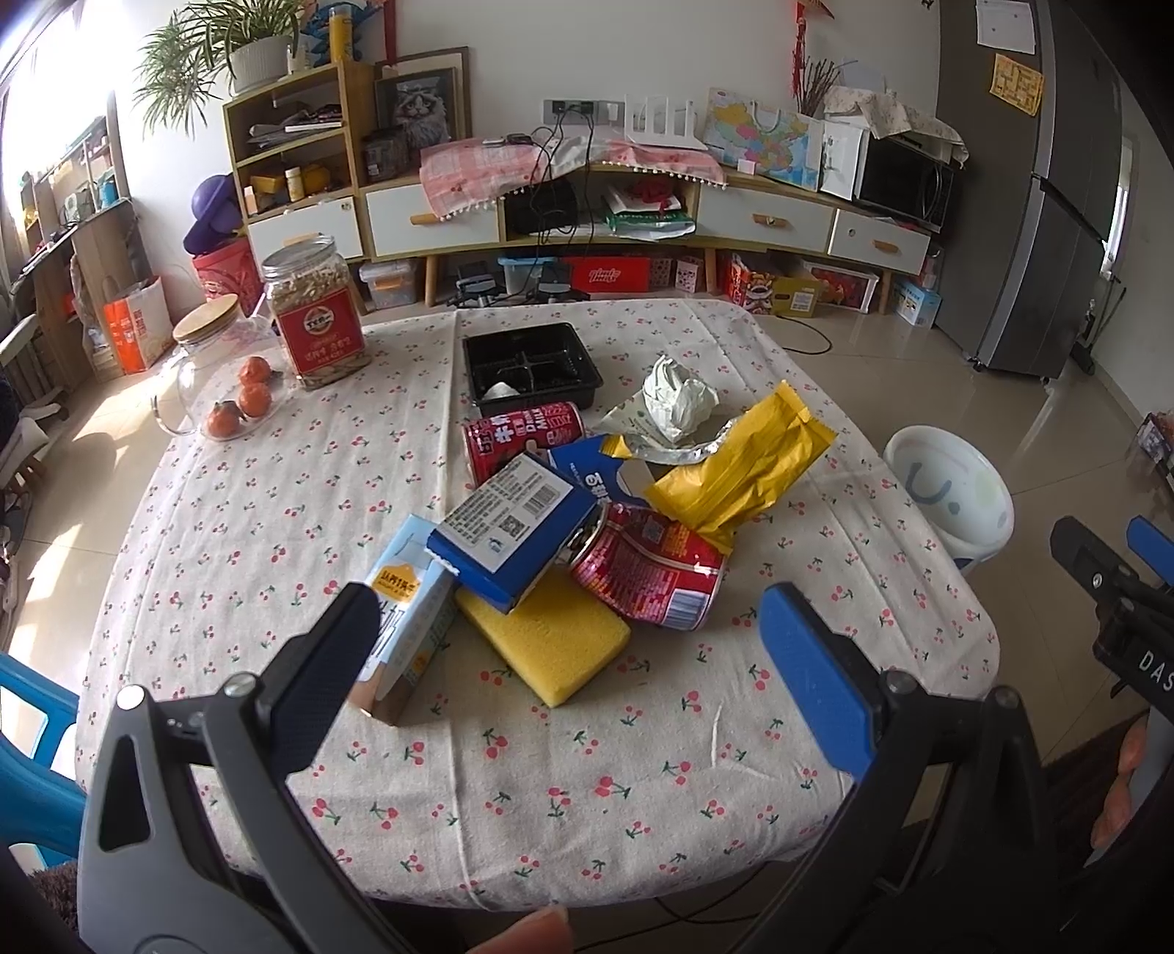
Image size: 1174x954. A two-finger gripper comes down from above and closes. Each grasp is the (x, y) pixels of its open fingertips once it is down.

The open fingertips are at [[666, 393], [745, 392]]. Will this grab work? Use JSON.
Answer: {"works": false, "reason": "finger_hits_object"}

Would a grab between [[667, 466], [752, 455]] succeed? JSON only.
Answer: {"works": false, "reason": "misses"}

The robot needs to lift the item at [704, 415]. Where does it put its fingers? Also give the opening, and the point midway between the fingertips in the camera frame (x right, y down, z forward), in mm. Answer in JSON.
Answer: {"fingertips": [[642, 412], [721, 404]], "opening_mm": 72, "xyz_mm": [95, -44, 363]}

